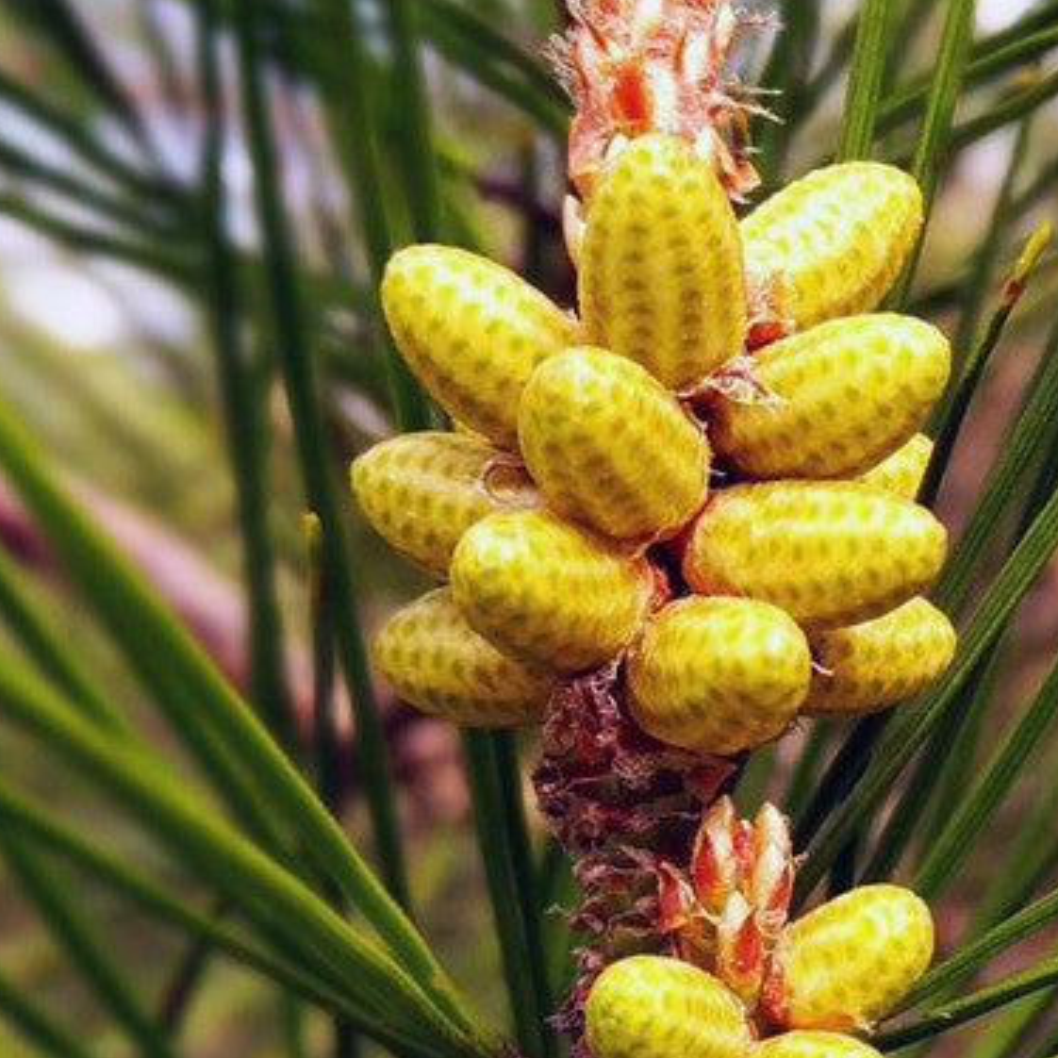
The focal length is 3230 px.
the cluster of pollen cones at pixel 683,541 z-depth - 15.5 cm
measured depth of the yellow oval cone at pixel 813,550 - 14.6 cm
depth to the spot at pixel 816,394 - 14.9 cm
the spot at pixel 671,694 z distance from camera - 14.6 cm
camera depth of the spot at pixel 592,586 - 14.5 cm
